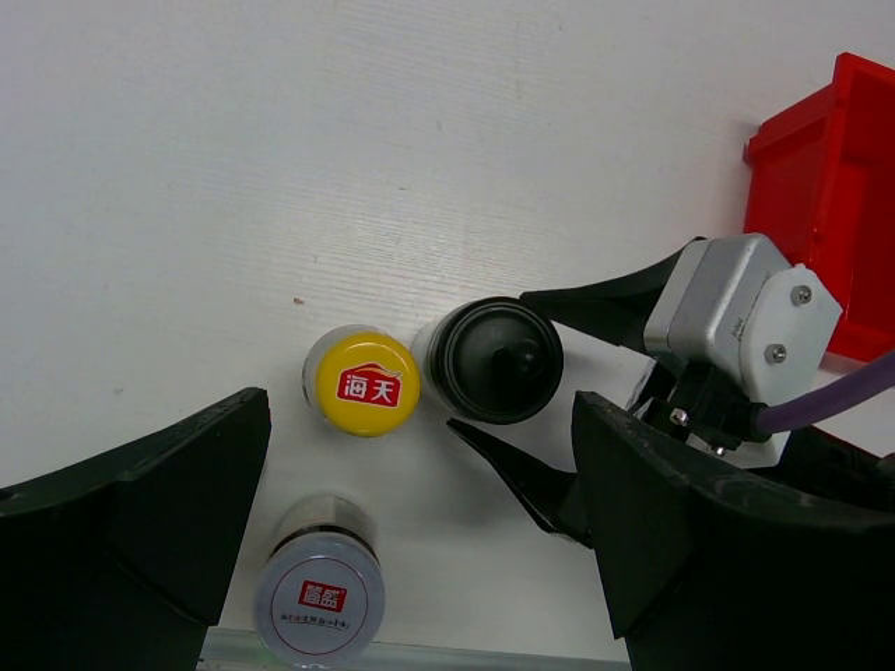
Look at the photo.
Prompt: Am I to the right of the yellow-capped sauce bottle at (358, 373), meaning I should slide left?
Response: yes

